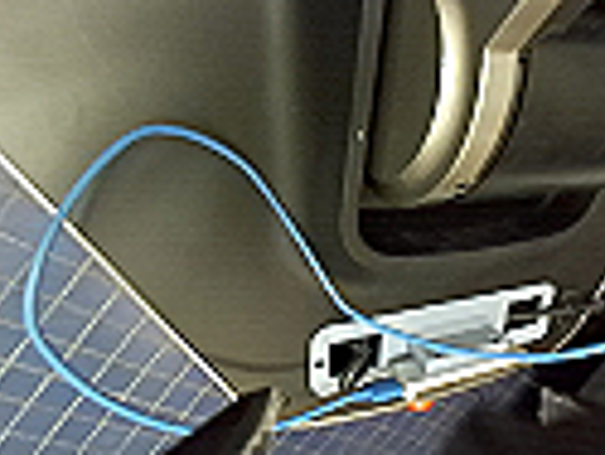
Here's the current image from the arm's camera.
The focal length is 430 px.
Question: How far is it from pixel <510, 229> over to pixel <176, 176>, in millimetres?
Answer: 232

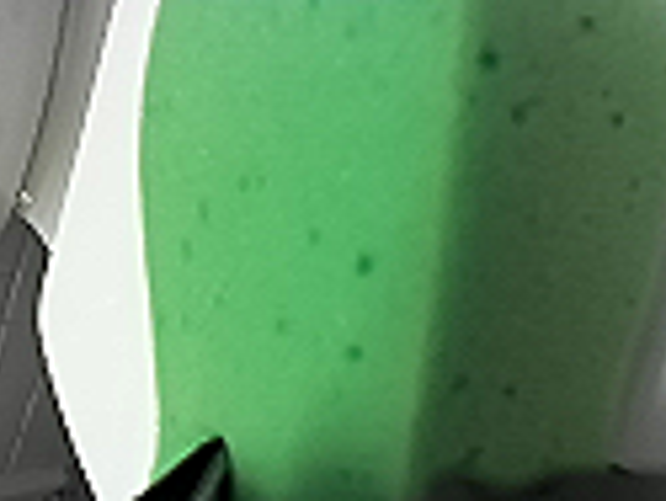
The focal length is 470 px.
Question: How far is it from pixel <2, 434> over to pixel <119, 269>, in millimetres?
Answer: 701

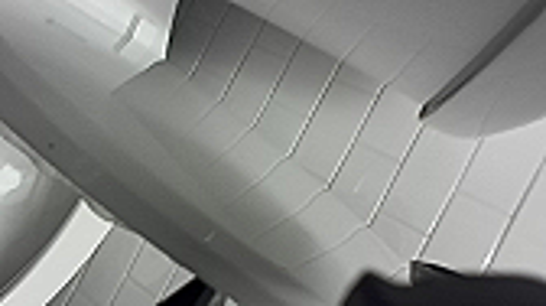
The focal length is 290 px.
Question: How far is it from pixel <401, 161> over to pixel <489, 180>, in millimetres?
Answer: 130

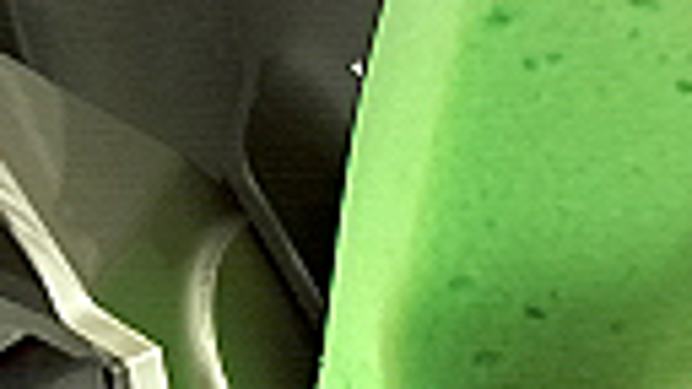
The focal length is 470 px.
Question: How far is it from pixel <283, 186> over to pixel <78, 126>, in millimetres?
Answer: 73

